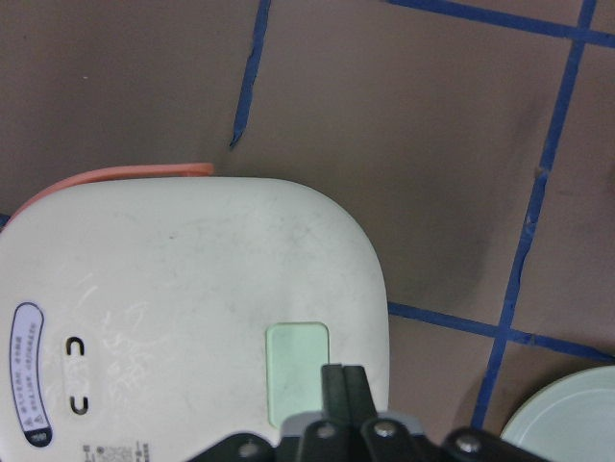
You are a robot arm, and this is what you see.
Please tell me the depth of pixel column 536, row 114 as seen from the camera. (in mm) Format: JSON
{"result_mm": 347}
How much extra depth does pixel column 31, row 54 have over pixel column 72, row 406 in mm? Format: JSON
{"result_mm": 180}
In this picture, how far from the camera is pixel column 274, row 74 in mm? Format: JSON
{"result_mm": 357}
Determine whether pixel column 212, row 50 is positioned at a distance of less than 200 millimeters from the camera. Format: JSON
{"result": false}
Not the pixel distance, the real one: how far is pixel column 31, row 54 from pixel column 536, row 114 in mm? Format: JSON
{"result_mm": 413}
What's the camera depth reading for pixel column 551, row 342 in mm? Format: JSON
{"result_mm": 361}
